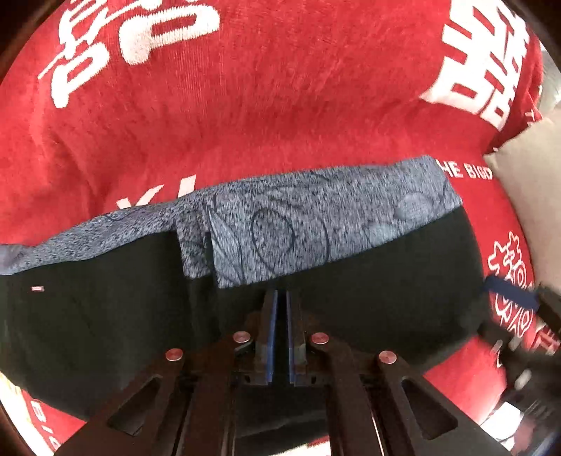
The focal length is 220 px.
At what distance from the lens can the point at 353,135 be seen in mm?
204

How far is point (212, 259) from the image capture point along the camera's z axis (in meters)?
0.111

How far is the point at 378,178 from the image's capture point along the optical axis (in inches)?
5.16

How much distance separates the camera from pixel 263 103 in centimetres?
15.0

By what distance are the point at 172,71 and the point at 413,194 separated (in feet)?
0.612

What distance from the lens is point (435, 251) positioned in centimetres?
12.5

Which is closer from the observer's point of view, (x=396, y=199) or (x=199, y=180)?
(x=396, y=199)

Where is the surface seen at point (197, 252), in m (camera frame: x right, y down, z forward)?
(-0.048, 0.007, 0.115)

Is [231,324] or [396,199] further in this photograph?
[396,199]

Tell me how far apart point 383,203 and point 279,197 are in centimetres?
6.6

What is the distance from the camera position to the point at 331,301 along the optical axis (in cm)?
11.3

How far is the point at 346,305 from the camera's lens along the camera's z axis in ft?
0.368

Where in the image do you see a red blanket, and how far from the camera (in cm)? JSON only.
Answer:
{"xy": [245, 105], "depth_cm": 14.7}

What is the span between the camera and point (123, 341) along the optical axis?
0.114 m

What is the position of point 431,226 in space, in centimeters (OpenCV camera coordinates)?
(10.9, -0.9, 13.1)

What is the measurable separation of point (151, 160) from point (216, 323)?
163 millimetres

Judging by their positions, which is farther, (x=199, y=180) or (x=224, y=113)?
(x=199, y=180)

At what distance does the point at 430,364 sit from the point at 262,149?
222mm
